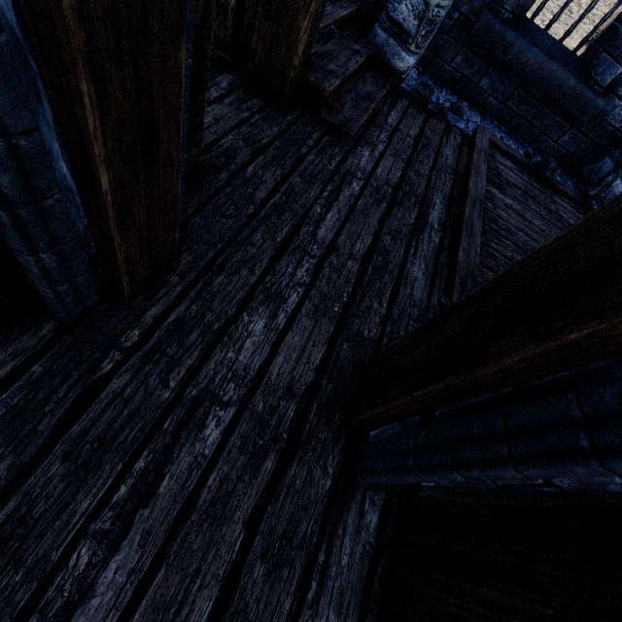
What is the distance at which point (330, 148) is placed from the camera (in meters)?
2.54

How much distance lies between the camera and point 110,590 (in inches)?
36.8

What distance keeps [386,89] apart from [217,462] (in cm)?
385

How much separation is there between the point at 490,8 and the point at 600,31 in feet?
120

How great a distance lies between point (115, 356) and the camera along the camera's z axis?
1.24m

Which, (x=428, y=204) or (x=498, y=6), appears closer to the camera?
(x=428, y=204)

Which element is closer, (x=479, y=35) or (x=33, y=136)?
(x=33, y=136)

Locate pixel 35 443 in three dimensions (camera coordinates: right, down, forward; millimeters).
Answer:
(-908, 437, 1025)

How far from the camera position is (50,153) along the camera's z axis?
0.77 metres

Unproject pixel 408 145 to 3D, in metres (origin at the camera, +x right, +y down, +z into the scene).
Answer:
(0.97, -1.65, 3.09)

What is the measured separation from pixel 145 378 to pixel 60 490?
415 mm

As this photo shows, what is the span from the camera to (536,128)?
4324 millimetres

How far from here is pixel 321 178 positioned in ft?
7.53

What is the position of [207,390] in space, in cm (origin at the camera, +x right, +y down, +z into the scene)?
(-43, 33, 130)

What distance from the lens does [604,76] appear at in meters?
3.70

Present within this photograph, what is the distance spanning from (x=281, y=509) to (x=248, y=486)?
157 millimetres

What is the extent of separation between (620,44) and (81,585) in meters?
6.33

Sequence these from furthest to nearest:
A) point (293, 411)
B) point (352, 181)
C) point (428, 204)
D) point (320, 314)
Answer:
point (428, 204) > point (352, 181) > point (320, 314) > point (293, 411)

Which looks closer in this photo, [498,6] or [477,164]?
[477,164]

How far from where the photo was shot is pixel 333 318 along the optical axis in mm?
1729

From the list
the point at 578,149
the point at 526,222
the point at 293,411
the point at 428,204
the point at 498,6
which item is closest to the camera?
the point at 293,411

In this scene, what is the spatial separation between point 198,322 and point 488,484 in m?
1.30

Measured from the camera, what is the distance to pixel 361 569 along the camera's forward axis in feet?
3.96
